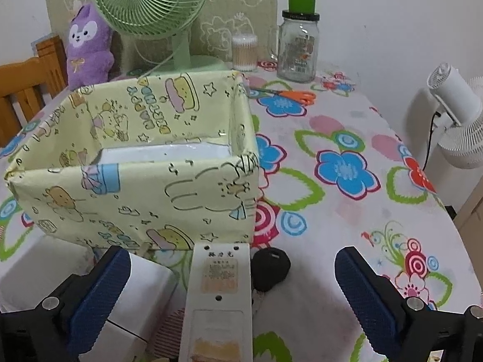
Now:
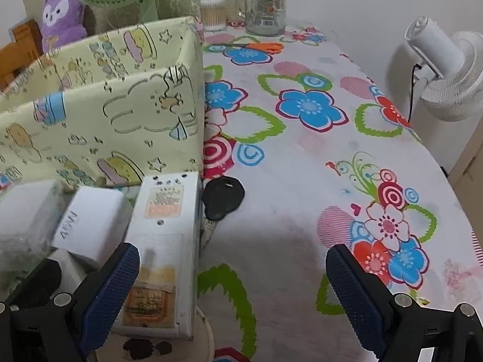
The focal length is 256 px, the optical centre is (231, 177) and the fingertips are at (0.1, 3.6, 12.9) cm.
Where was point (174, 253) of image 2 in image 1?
[235, 329]
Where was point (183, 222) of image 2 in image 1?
[240, 299]
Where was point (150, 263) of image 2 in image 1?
[212, 339]
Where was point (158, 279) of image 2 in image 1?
[222, 353]
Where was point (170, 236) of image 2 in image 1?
[230, 313]
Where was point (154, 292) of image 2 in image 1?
out of view
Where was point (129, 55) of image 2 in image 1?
[170, 104]
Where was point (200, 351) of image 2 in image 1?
out of view
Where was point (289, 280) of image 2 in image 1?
[328, 346]
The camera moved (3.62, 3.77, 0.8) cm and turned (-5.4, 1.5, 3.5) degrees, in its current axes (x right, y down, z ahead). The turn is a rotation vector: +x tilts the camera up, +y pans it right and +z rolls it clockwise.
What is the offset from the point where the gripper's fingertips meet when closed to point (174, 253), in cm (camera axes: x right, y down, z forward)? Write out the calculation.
In image 1: (235, 329)
Lens distortion: too large to triangulate
Depth by eye ~ 13.7 cm
Right of the camera ~ -3.2 cm
Down from the camera ~ 4.3 cm
Offset = (right, down, depth) - fingertips = (-3.2, 4.3, 13.7) - (0.1, 3.6, 12.9) = (-3.3, 0.7, 0.8) cm
If I closed now, would that point be between the fingertips? maybe
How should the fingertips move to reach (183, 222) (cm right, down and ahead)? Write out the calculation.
In image 1: (240, 299)
Lens distortion: large, but it mostly cancels out here
Corrected for the turn = (240, 299) rotated by (5.4, -1.5, -3.5) degrees = (239, 270)
Parallax in x = 239 - 183 = 56 px
Pixels from centre = 239 - 231 = 8 px
Depth = (focal length * move right - pixels from centre * move ahead) / parallax = (256 * 3.62 - 8 * 0.8) / 56 = (926.72 - 6.4) / 56 = 920.32 / 56 = 16.4 cm
Right of the camera ~ -3.2 cm
Down from the camera ~ 3.0 cm
Offset = (right, down, depth) - fingertips = (-3.2, 3.0, 16.4) - (0.1, 3.6, 12.9) = (-3.3, -0.6, 3.5) cm
If I closed now, would that point be between the fingertips? no
